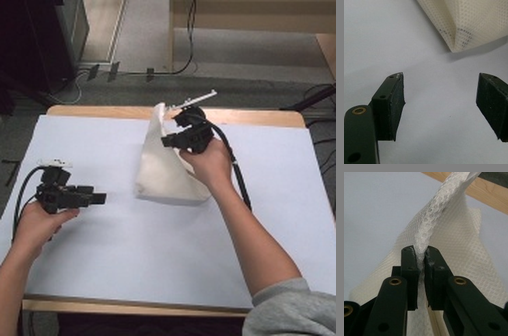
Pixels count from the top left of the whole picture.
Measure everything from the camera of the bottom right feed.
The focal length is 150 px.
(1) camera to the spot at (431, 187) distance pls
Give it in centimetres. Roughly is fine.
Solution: About 30 centimetres.
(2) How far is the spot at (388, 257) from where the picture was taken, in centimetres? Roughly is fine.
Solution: 23 centimetres or so.
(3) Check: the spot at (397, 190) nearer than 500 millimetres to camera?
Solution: yep
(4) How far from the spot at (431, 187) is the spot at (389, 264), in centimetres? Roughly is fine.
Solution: Around 18 centimetres.
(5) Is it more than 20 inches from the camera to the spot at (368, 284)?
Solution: nope
